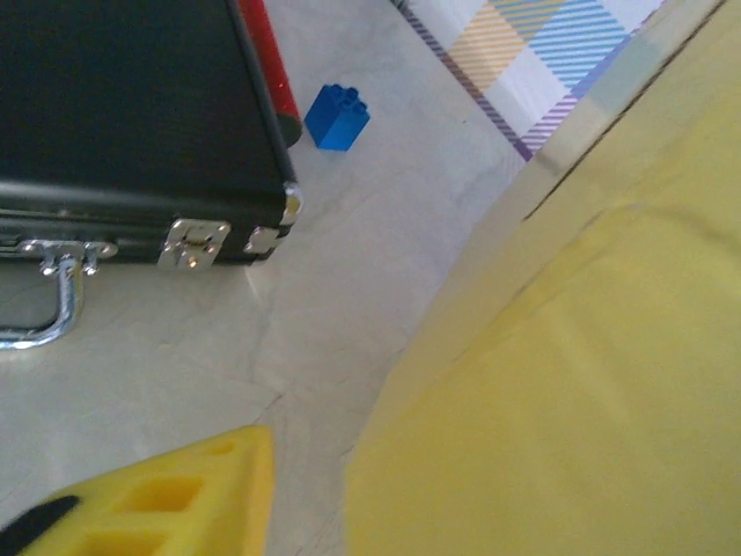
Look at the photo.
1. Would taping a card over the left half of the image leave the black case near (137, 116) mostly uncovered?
No
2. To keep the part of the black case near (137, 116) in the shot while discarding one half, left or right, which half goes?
Right
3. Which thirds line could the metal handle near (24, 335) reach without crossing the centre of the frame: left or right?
Left
